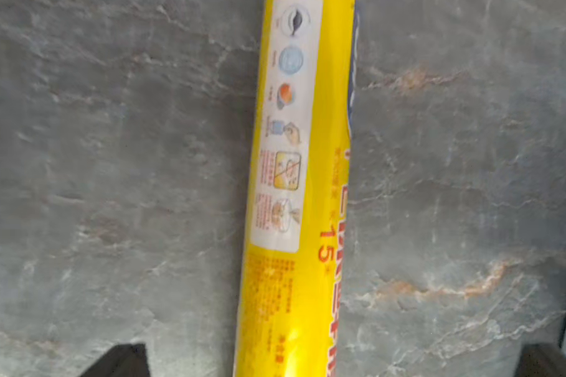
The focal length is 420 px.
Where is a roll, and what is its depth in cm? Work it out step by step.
Pixel: (305, 181)
Endpoints: (246, 223), (343, 231)
Size in the image = sqrt((343 - 246)^2 + (231 - 223)^2) = 97 px
Real size ≈ 3.7 cm
Distance = focal length * real size / size in the image = 420 * 3.7 / 97 = 16.0 cm
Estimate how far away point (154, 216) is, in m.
0.171
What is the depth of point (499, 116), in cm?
24.1
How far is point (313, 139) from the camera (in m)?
0.154
